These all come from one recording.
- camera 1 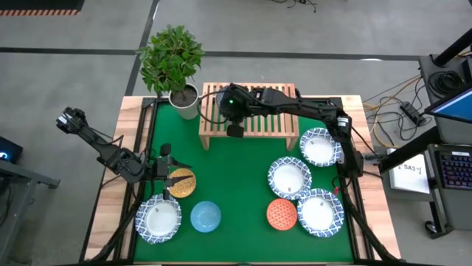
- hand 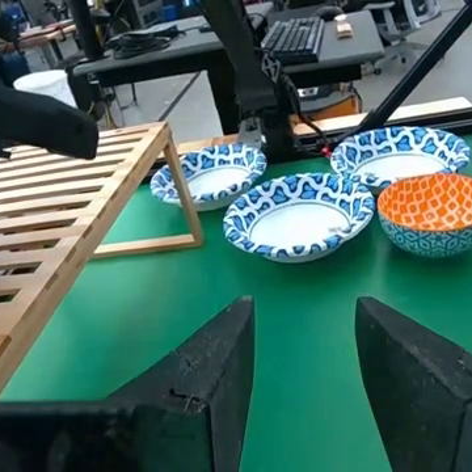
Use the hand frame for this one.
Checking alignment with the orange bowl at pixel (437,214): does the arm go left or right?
For the orange bowl at pixel (437,214), it's right.
